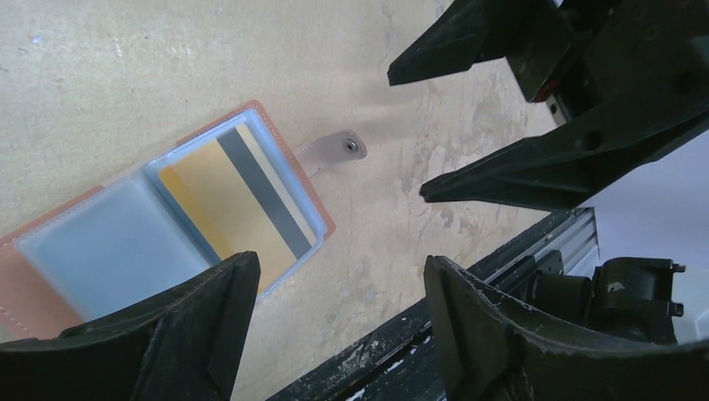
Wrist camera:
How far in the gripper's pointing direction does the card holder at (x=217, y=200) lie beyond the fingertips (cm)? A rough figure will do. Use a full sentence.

Depth-wise, along the approach, the card holder lies in front of the fingers by 5 centimeters.

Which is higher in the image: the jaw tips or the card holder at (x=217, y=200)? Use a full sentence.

In the image, the card holder at (x=217, y=200) appears higher than the jaw tips.

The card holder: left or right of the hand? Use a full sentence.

Horizontally, the card holder is offset from the gripper to the left.

